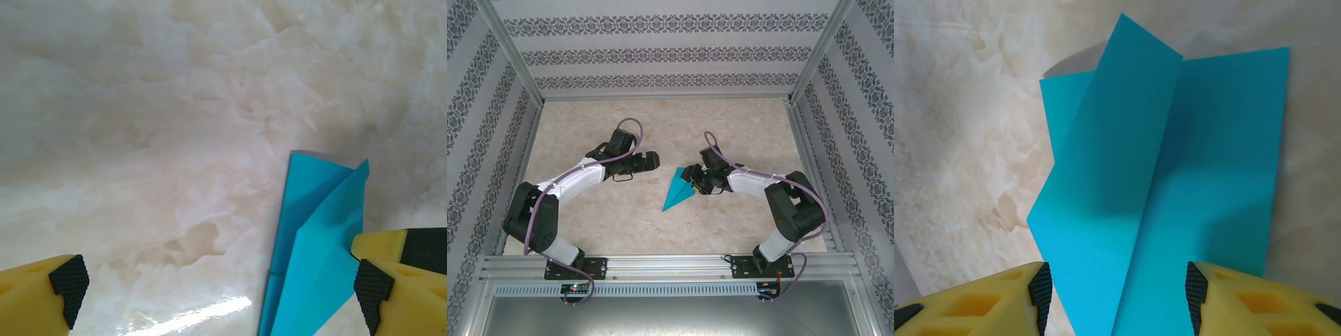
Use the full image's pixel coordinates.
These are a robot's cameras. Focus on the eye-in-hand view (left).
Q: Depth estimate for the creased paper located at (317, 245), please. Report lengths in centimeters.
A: 22.4
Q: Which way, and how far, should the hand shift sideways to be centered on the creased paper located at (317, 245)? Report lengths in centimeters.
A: 7.9 to the right
